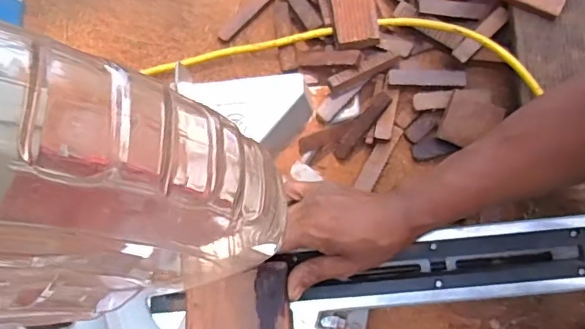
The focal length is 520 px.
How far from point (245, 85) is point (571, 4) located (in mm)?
364

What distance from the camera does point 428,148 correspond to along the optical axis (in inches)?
22.83

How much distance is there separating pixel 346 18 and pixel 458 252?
0.291m

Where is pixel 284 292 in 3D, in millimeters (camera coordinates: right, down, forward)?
(-6, 109, 447)

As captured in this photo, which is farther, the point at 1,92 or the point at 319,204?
the point at 319,204

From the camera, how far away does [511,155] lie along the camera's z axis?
15.84 inches

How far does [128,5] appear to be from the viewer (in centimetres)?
68.4

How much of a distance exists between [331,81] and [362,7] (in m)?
0.097

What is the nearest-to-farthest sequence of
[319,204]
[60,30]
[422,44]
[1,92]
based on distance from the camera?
[1,92] → [319,204] → [422,44] → [60,30]

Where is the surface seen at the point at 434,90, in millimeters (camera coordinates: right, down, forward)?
(163, -85, 582)

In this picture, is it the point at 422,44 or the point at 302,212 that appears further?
the point at 422,44

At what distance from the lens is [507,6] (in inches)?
22.51

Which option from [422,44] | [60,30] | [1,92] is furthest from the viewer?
[60,30]

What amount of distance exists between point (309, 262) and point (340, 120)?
0.636 feet

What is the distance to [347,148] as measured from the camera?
58.7cm

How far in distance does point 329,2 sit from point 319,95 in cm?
11.3

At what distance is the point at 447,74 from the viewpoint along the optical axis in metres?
0.581

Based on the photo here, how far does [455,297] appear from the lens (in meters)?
0.464

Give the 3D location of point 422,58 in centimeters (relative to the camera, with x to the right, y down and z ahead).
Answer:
(15.9, -12.9, 61.9)

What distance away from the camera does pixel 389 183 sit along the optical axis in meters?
0.579

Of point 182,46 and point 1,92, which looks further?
point 182,46

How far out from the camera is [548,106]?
0.395 m

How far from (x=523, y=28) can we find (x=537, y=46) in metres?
0.026
